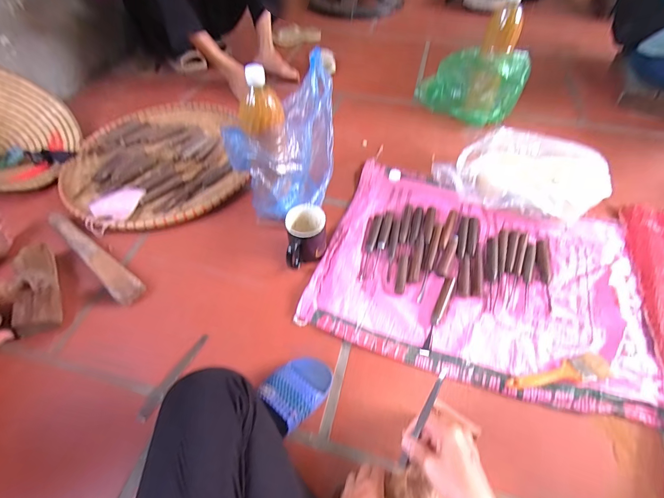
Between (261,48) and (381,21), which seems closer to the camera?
(261,48)

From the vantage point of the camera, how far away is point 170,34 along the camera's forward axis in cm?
100.2

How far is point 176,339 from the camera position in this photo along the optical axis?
2.085 ft

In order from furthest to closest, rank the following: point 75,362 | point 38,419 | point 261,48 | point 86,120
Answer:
point 261,48 → point 86,120 → point 75,362 → point 38,419

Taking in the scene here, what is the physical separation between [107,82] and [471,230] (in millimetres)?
1299

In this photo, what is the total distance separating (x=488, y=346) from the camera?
61.0cm

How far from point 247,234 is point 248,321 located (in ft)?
0.719

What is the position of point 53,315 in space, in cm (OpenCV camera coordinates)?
(-51.9, 12.4, 63.3)

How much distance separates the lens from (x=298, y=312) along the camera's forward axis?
0.651 meters

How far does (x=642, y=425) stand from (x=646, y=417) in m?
0.016

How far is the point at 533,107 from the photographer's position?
3.573ft

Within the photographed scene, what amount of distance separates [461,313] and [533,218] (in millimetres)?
325

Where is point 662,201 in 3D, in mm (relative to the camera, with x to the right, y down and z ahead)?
(807, -115, 830)

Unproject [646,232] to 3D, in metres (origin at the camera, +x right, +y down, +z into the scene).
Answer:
(0.681, -0.036, 0.736)

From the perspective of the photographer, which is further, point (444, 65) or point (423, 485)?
point (444, 65)

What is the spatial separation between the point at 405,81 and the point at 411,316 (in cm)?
93.2

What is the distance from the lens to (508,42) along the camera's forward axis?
0.880 m

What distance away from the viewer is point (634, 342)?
60.0cm

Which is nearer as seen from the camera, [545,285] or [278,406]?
[278,406]

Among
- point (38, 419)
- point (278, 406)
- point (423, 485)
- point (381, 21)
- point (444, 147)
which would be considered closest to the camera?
point (423, 485)

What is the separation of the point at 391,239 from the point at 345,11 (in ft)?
4.464

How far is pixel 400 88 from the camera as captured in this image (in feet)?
3.979

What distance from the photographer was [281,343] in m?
0.629
